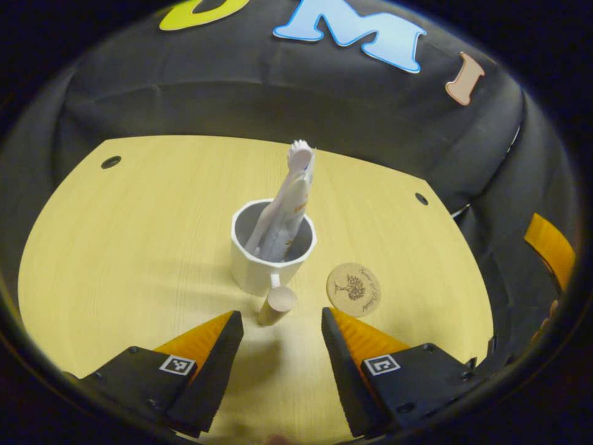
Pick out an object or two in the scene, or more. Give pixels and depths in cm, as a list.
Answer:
- cup (250, 271): 17.2 cm

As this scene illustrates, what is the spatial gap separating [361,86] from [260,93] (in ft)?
0.920

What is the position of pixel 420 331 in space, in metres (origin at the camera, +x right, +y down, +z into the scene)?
(0.214, 0.204, 0.234)

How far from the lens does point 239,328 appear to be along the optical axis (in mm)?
130

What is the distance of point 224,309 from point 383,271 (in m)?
0.255

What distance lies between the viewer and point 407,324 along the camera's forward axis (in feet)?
0.786

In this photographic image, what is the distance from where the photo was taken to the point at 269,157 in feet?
1.536

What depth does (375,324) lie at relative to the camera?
0.760 feet

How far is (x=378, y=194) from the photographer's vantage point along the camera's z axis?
1.568 ft

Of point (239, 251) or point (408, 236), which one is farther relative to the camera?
point (408, 236)

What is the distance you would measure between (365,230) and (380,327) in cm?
20.4

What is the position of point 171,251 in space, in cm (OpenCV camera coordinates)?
(-17.2, 4.4, 23.0)

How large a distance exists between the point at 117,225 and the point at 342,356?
0.355 m

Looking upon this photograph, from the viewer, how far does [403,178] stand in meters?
0.629

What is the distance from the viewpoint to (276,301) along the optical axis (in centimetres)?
13.6

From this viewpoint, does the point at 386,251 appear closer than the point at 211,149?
Yes

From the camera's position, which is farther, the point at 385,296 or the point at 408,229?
the point at 408,229

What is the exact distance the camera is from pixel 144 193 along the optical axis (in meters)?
0.285
